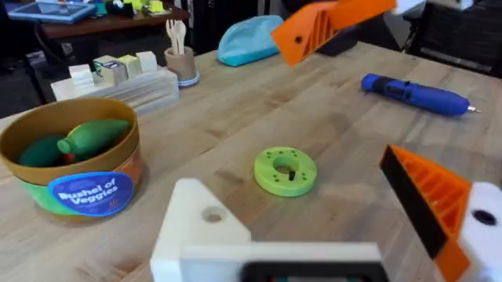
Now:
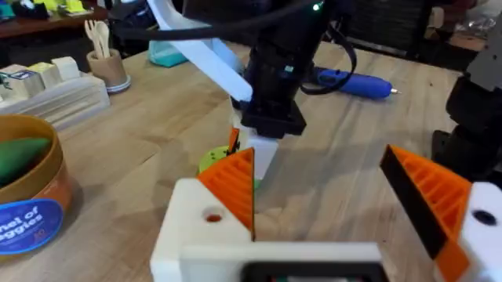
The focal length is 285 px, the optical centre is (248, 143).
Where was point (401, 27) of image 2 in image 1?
[489, 39]
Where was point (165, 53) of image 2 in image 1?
[233, 53]
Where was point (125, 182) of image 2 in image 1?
[186, 168]
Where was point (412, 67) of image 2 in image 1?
[496, 85]
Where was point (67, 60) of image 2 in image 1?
[148, 54]
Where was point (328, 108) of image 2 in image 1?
[392, 120]
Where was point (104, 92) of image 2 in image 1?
[176, 86]
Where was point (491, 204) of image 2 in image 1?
on the gripper
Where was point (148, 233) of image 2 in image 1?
hidden
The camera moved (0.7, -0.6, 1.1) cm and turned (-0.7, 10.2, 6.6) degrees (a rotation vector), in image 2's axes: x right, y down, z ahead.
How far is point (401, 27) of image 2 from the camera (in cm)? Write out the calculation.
In image 1: (489, 39)
Lens distortion: small
With the camera's turn undone = (489, 39) rotated by (0.7, -10.2, -6.6) degrees = (402, 26)
Shift in x = 402 − 401 = 1 px, too small to triangulate
Depth ≈ 145.7 cm
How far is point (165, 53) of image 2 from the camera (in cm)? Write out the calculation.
In image 1: (233, 53)
Lens distortion: small
With the camera's turn undone = (233, 53) rotated by (0.7, -10.2, -6.6) degrees = (170, 52)
Shift in x = 170 − 165 = 5 px, too small to triangulate
Depth ≈ 67.0 cm
